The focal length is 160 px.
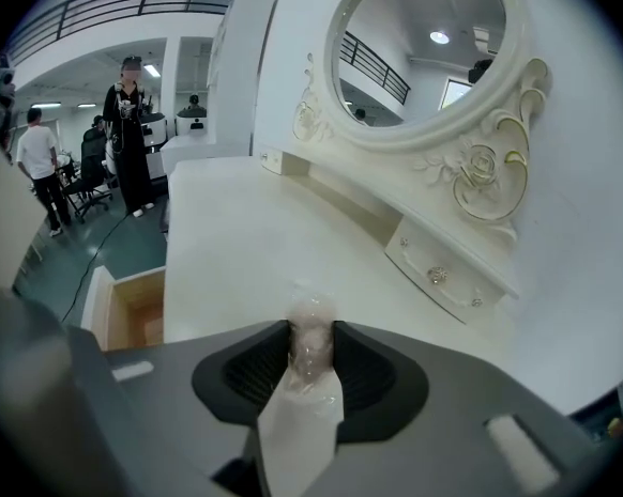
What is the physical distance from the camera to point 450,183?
8.55 inches

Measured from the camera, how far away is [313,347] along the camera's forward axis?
3.88 inches

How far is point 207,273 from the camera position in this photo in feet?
0.561

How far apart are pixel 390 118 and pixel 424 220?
0.901 ft

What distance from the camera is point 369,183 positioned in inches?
10.27

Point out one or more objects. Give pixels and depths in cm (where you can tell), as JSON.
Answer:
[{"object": "oval mirror", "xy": [422, 52]}, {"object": "clear plastic wrapper", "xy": [309, 351]}, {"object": "little knobbed drawer", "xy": [442, 274], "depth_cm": 17.7}]

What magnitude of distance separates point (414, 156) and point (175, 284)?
426 mm

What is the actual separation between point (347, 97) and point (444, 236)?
1.450 ft

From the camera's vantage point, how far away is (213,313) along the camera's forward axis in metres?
0.139

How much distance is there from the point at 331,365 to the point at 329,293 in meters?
0.091

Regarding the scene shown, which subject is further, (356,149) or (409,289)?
(356,149)

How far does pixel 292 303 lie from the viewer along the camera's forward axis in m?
0.167

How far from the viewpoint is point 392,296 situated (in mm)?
194

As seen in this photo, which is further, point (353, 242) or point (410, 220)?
point (353, 242)

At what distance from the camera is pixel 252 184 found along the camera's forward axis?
390 mm

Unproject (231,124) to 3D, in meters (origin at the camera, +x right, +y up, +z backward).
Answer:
(-0.540, 0.834, -0.862)

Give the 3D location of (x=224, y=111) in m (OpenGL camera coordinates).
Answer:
(-0.569, 0.885, -0.780)

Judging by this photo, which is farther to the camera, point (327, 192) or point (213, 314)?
point (327, 192)
